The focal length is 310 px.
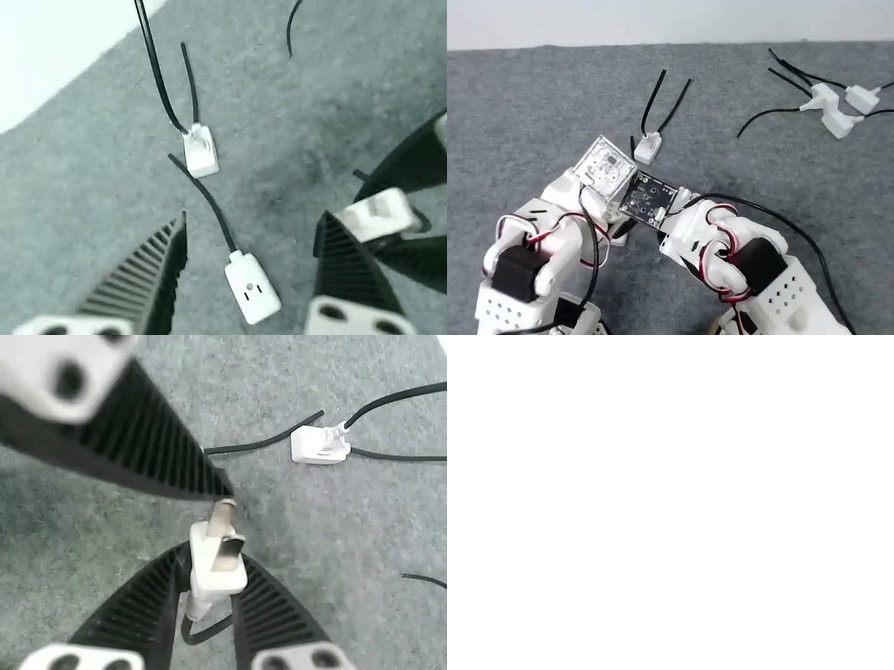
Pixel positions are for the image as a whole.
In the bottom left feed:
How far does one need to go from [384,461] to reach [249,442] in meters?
0.151

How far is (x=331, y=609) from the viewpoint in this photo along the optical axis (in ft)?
0.910

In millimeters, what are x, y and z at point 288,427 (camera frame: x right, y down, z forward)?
(55, -73, 303)

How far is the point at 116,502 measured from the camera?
24.2cm

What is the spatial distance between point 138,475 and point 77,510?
0.188 meters

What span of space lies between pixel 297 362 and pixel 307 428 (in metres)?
0.085

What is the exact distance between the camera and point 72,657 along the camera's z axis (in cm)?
7.2

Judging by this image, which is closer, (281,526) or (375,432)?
(281,526)

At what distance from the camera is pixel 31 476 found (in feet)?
0.748

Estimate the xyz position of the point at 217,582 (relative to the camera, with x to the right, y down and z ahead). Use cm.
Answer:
(-0.4, 2.7, 10.5)

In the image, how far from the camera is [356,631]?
0.920 feet

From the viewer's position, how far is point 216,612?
0.248 meters

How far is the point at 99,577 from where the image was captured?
0.752 feet

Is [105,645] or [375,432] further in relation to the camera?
[375,432]

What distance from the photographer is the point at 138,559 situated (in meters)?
0.239

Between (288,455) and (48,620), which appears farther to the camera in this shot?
(288,455)
